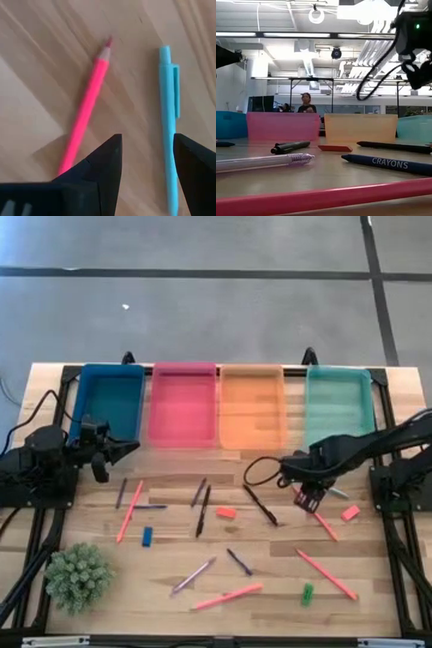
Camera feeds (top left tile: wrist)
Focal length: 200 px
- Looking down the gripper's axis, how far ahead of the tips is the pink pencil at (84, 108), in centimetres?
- 2.6 centimetres
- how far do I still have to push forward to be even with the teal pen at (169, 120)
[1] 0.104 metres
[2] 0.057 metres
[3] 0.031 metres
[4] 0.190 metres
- 3
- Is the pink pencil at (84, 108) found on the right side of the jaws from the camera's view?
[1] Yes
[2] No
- 2
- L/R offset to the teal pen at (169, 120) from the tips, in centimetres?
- Right by 1.6 centimetres
